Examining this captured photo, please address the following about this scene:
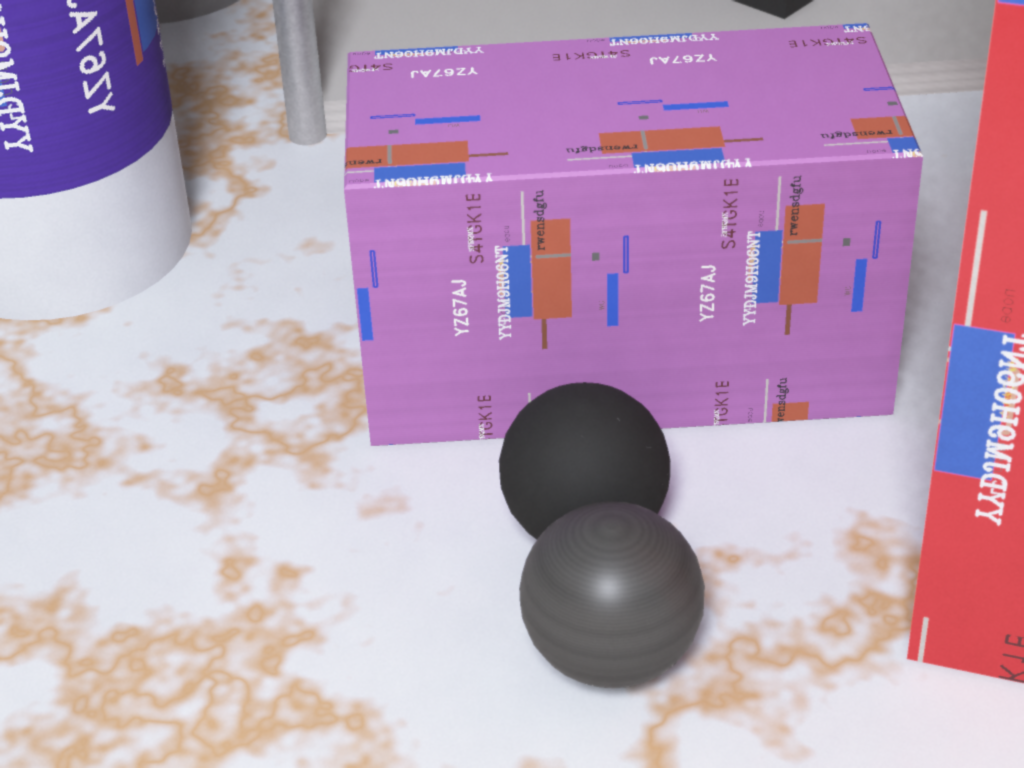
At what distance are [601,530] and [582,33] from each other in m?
0.268

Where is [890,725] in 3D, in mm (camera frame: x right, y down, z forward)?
(80, 72, 409)

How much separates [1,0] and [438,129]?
0.377 ft

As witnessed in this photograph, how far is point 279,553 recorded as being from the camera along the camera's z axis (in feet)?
1.498

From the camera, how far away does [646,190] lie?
44.2 centimetres

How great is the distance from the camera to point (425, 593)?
1.458 feet

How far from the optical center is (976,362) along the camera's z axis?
14.52 inches

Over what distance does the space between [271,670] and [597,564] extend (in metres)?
0.082

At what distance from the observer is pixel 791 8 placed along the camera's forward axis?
0.628 meters

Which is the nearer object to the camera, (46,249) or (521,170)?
(521,170)

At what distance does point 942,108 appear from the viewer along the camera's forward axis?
1.984 feet

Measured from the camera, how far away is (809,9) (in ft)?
2.080

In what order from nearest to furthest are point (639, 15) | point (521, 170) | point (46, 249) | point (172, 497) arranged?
point (521, 170), point (172, 497), point (46, 249), point (639, 15)

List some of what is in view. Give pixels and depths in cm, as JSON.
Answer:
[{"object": "ball", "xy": [581, 454], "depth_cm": 42.7}]

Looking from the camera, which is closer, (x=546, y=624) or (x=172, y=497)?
(x=546, y=624)

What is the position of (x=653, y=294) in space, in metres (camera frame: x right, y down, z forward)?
(0.034, -0.021, 0.460)

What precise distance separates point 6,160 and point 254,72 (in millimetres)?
151

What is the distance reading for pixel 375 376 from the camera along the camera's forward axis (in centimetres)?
47.1
